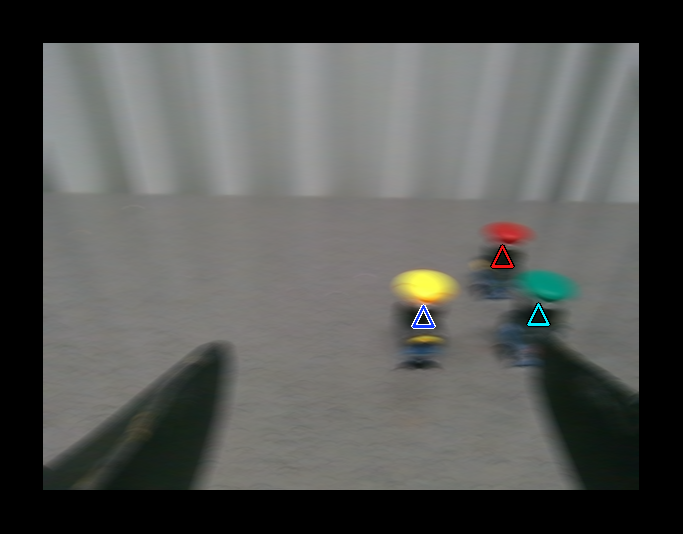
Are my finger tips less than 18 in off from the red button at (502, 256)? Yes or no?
Yes
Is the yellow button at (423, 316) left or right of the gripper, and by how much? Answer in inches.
Maybe 2 in to the right.
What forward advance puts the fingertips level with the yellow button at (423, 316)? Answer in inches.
Approximately 6 in.
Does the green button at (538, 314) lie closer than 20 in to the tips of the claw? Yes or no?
Yes
